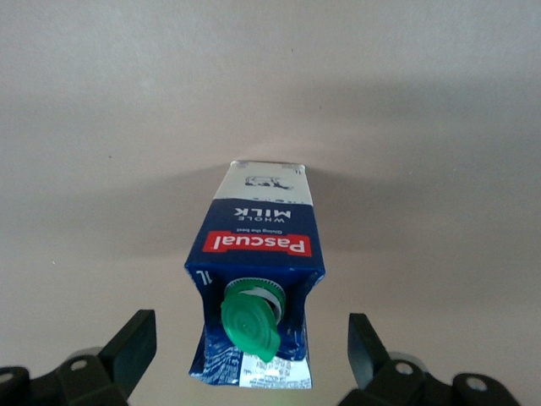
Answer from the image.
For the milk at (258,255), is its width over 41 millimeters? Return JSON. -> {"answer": true}
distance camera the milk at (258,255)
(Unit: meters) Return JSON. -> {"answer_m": 0.171}
